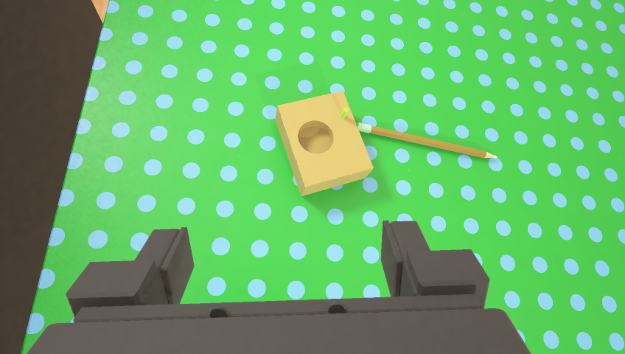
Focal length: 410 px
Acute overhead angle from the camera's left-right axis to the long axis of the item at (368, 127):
9 deg
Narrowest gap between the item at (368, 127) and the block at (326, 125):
0.8 centimetres
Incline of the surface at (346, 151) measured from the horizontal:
0 deg
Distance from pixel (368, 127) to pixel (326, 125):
5.0 centimetres
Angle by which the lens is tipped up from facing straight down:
21 deg
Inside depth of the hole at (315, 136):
1.2 centimetres
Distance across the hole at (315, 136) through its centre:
3.2 centimetres
